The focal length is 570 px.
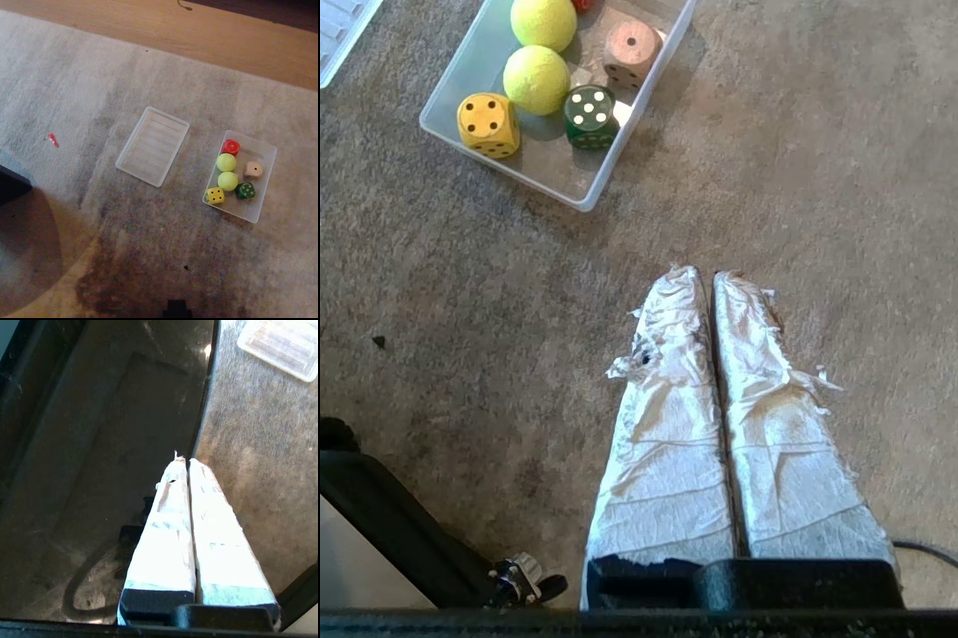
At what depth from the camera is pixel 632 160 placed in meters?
0.612

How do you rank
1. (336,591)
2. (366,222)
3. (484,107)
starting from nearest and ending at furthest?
(336,591)
(484,107)
(366,222)

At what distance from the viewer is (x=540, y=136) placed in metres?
0.611

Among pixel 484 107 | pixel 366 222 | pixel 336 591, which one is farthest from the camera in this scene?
pixel 366 222

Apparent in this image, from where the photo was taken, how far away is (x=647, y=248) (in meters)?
0.604

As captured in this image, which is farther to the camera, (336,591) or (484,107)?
(484,107)

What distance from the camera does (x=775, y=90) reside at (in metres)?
0.617

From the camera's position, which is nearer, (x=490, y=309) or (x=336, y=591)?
(x=336, y=591)

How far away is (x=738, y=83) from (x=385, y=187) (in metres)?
0.397

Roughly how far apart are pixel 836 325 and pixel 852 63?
11.46 inches

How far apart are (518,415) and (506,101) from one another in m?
0.317

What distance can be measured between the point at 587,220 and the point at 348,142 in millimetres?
272

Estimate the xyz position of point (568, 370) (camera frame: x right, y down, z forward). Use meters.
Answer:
(-0.074, 0.053, 0.595)

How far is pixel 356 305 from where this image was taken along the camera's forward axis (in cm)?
60.6

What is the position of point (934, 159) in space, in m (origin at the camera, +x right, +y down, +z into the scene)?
(0.322, -0.173, 0.607)

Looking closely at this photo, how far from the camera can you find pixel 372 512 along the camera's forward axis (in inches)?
14.01

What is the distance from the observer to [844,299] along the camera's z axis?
597mm

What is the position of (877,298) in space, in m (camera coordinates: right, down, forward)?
(0.253, -0.022, 0.597)

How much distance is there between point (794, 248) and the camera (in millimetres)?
602

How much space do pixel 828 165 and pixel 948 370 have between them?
0.829 feet

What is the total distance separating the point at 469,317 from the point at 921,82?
1.815 ft

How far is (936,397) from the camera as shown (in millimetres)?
589
